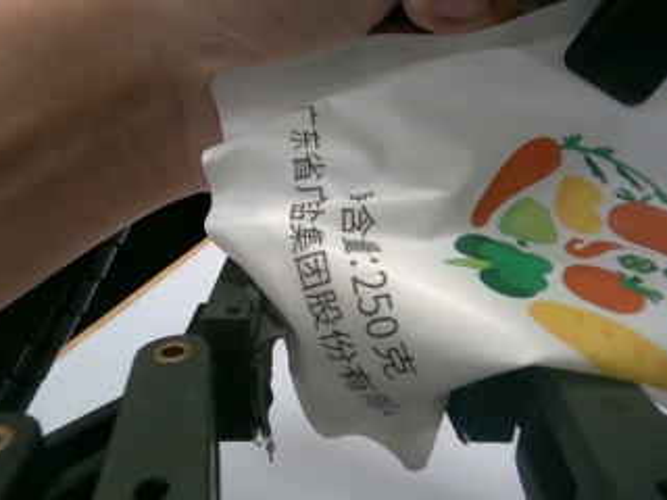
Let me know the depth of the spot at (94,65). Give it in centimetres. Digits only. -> 10.6
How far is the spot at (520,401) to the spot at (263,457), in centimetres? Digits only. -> 19.0
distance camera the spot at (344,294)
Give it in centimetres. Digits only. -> 7.0
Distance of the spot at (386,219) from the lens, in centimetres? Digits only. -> 7.4
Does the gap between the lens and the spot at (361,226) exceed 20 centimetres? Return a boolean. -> false
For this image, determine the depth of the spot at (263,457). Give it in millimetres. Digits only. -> 231
